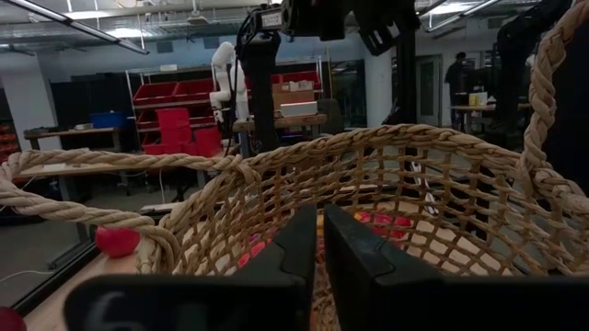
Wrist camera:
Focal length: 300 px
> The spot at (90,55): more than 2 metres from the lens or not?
Yes
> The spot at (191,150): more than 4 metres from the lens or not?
No
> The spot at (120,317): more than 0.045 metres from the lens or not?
No
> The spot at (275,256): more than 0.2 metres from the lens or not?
No
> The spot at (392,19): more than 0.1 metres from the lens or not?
Yes
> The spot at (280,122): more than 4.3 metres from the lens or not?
No
